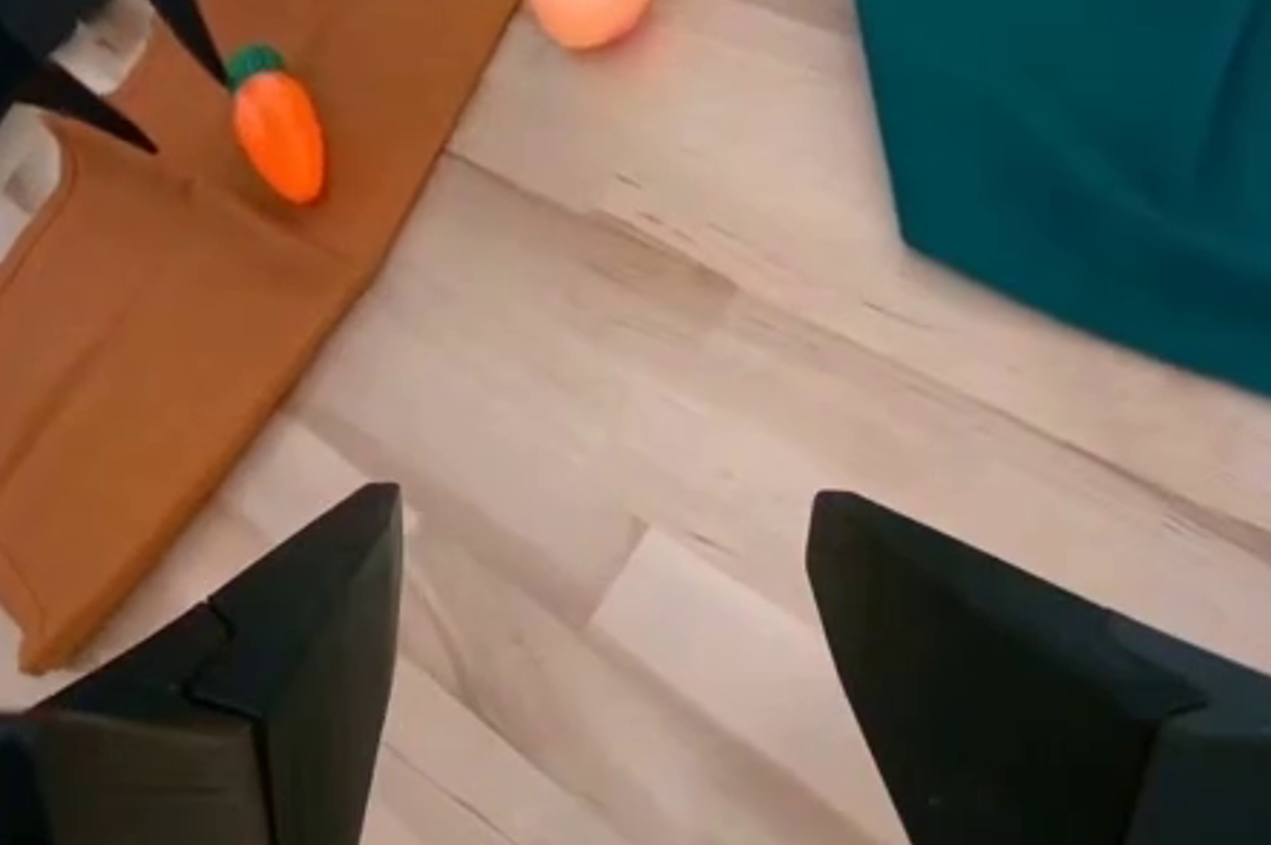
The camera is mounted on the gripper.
What's the minimum gripper opening that fits around the carrot (centimetres)? Answer in a sentence.
Answer:
Measured across, the carrot comes to 3.8 centimeters.
